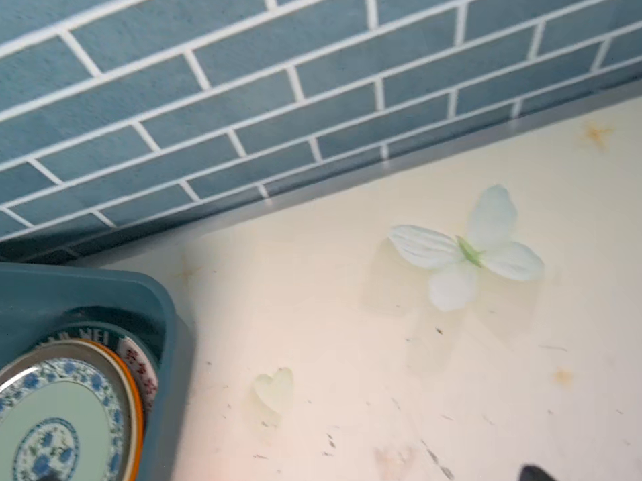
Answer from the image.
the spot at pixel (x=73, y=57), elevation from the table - 19.3 centimeters
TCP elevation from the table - 26.2 centimeters
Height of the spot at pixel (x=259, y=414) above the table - 0.0 centimeters
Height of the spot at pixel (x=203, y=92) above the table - 13.2 centimeters
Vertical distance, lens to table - 36.7 centimeters
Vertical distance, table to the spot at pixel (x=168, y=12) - 19.8 centimeters
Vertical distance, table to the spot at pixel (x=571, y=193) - 0.0 centimeters
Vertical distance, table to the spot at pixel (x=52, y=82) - 18.2 centimeters
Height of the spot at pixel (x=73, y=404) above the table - 4.2 centimeters
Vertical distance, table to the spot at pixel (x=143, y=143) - 10.5 centimeters
